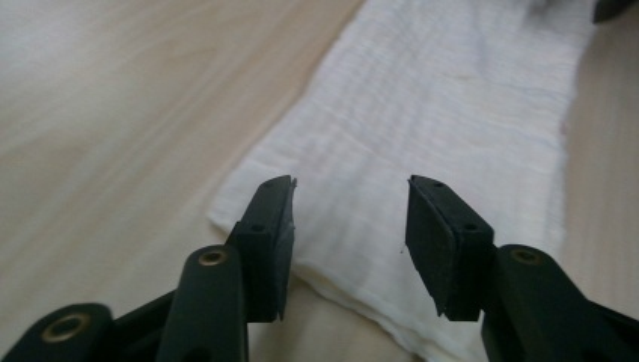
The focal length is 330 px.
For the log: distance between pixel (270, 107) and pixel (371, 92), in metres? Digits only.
0.057
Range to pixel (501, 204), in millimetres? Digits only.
159
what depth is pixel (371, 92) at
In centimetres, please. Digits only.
18.0
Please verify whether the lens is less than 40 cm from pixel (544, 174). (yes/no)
Yes
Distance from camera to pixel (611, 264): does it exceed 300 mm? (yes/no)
No
